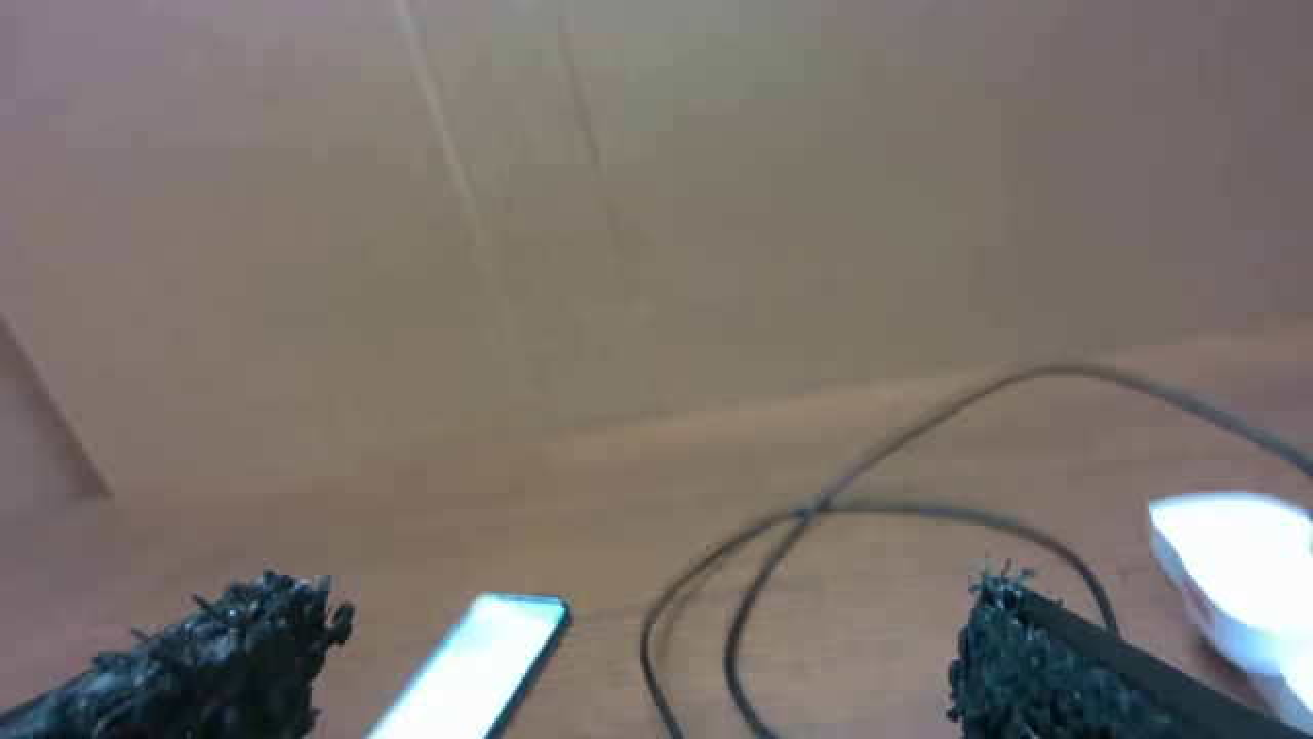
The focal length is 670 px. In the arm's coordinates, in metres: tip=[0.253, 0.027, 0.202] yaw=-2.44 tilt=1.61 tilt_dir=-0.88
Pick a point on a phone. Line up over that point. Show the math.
Phone: pixel (466, 688)
Spot straight below the gripper: below the picture
Gap right in the picture ≈ -0.168 m
Gap up in the picture ≈ 0.212 m
Picture right, in the arm's axes = (cos(yaw), sin(yaw)) = (cos(-2.44), sin(-2.44)) = (-0.764, -0.645)
Picture up, in the arm's axes = (-sin(yaw), cos(yaw)) = (0.645, -0.764)
Move = gap right * picture right + gap up * picture up = -0.168 * (-0.764, -0.645) + 0.212 * (0.645, -0.764) = (0.265, -0.054) m
Target = tip + move = (0.253, 0.027) + (0.265, -0.054) = (0.518, -0.027) m
Distance to move = sqrt(0.265^2 + (-0.054)^2) = 0.270 m
Lined up to begin with (within 0.02 m)? 0.270 >= 0.02, so no
